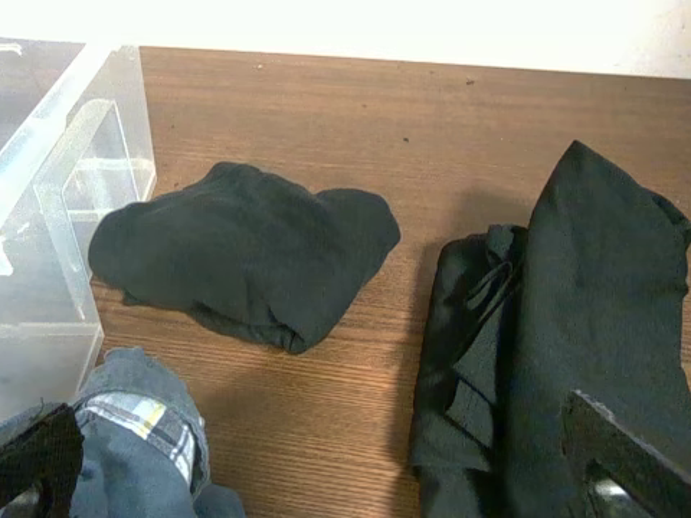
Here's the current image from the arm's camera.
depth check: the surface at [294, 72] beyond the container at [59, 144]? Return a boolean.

True

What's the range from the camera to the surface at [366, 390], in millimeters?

Roughly 255 mm

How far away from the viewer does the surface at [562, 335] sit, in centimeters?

Roughly 23.2 cm

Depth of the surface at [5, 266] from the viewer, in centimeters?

Roughly 16.1 cm

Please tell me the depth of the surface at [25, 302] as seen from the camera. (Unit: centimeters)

Roughly 18.4 cm

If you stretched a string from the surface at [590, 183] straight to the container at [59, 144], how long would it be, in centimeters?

Roughly 28.1 cm

